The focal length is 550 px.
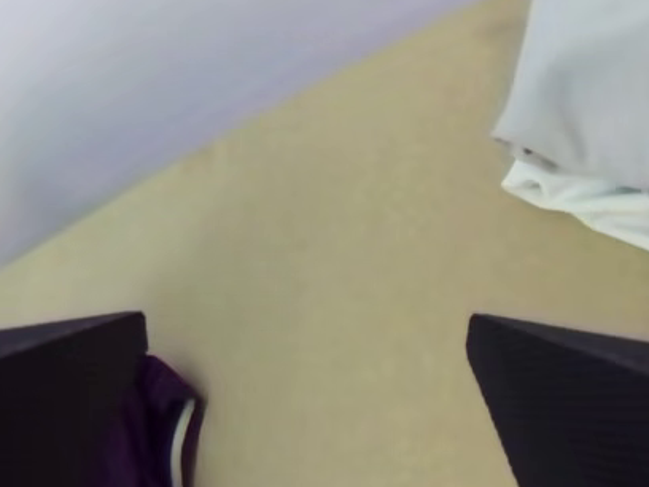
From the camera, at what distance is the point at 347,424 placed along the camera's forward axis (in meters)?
0.332

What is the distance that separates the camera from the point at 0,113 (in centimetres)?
61.7

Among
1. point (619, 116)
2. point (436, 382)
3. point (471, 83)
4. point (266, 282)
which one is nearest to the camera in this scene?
point (619, 116)

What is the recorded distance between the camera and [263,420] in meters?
0.369

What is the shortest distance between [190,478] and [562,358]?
376mm

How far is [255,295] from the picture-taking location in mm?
416

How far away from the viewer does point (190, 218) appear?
1.630 ft

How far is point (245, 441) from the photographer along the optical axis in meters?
0.369

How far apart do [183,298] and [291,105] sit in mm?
194

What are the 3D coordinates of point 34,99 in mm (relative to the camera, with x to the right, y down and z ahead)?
(-367, -175, 603)

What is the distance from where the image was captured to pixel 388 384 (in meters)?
0.327

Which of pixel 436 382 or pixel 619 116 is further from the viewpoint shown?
pixel 436 382

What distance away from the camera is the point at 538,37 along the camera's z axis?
0.847ft

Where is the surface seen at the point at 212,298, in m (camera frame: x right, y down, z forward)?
(-0.091, 0.046, 0.441)

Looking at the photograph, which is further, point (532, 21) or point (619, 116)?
point (532, 21)

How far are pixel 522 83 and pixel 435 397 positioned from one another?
18.1 cm

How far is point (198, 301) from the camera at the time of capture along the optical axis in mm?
451

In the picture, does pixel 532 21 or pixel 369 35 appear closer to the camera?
pixel 532 21

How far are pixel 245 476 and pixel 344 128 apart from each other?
27.4 cm

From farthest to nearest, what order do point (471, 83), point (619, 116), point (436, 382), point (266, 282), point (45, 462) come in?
point (266, 282)
point (471, 83)
point (436, 382)
point (619, 116)
point (45, 462)

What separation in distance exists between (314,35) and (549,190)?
0.365m

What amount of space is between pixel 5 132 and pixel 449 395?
2.156 feet

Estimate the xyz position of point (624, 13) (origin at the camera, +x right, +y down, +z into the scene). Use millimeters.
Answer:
(149, -109, 222)
